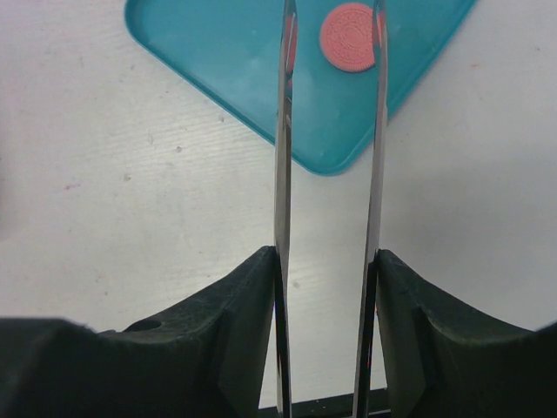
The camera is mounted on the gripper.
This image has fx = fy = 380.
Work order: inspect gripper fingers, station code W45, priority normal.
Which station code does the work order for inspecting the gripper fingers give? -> The work order gives station code W45.
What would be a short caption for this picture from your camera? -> Gripper over a tabletop
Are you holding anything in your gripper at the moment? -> No, your fingers are open and don't appear to be holding anything.
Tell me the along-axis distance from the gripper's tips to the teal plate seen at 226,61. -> 16.4 cm
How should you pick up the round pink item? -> Close your fingers gently around its edges and lift it slowly, in case it is fragile.
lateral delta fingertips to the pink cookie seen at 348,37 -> 1.5 cm to the right
